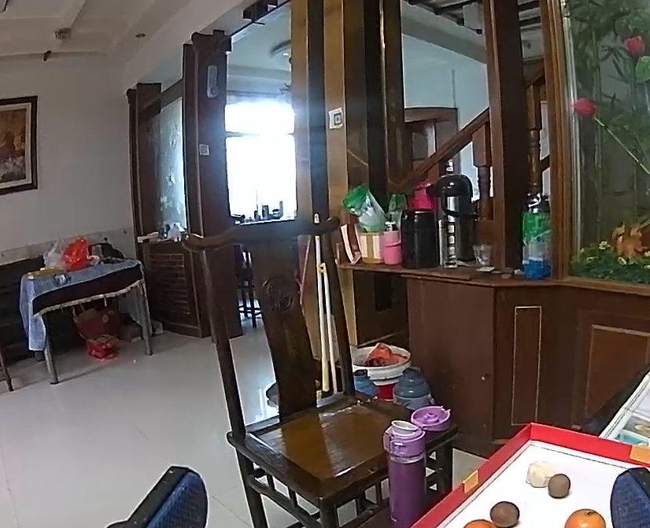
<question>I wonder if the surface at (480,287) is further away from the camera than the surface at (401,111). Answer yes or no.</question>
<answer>No.</answer>
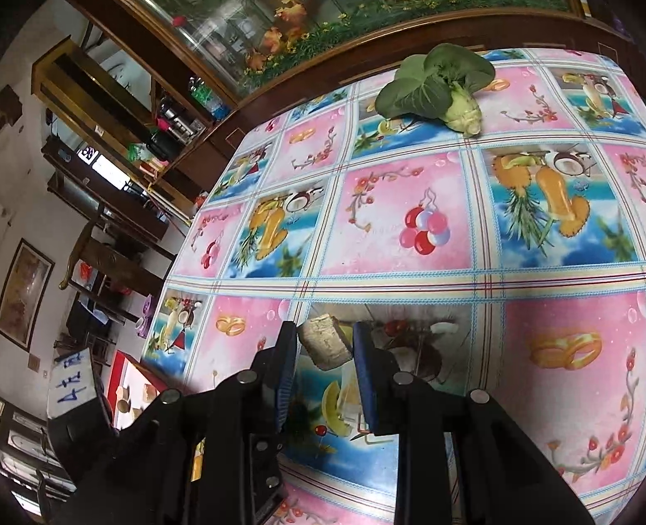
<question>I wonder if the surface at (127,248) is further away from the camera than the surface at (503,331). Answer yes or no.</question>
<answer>Yes.</answer>
